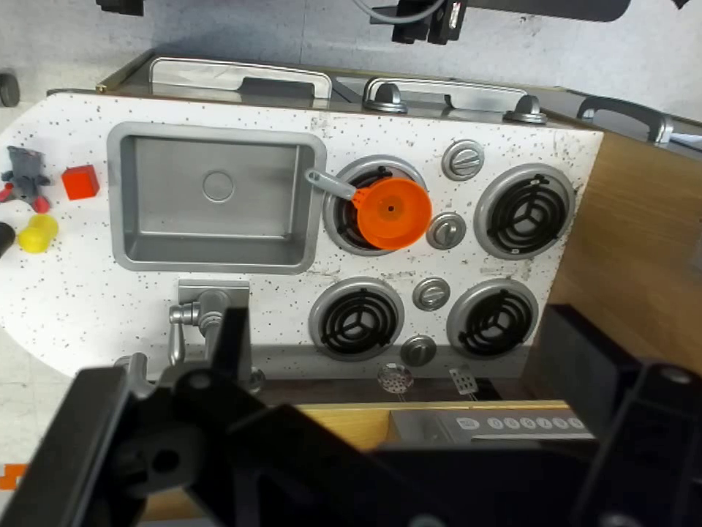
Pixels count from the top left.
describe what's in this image A toy kitchen counter seen from above, with a basin, a faucet, four coil burners, an orange pan on one of them, and a few small toys at the left end.
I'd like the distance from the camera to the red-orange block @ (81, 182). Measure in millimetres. Estimated at 560 millimetres.
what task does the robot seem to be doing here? manipulating items in a toy kitchen
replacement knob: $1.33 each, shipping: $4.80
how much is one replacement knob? One replacement knob is $1.33.
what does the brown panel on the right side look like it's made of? It looks like wood.
